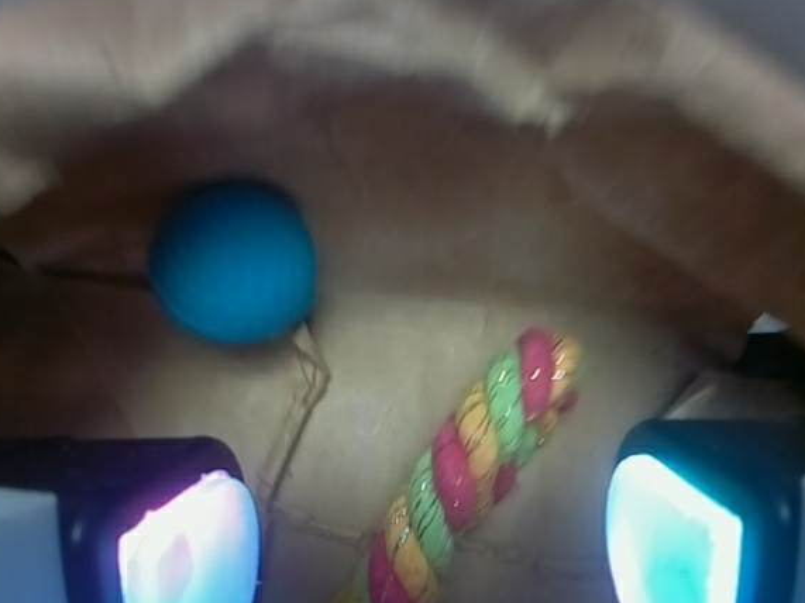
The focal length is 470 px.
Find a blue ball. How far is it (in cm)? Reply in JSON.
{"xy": [231, 255], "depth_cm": 10.8}
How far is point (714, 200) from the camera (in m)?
0.088
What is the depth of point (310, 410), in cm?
13.4
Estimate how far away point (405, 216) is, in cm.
12.7
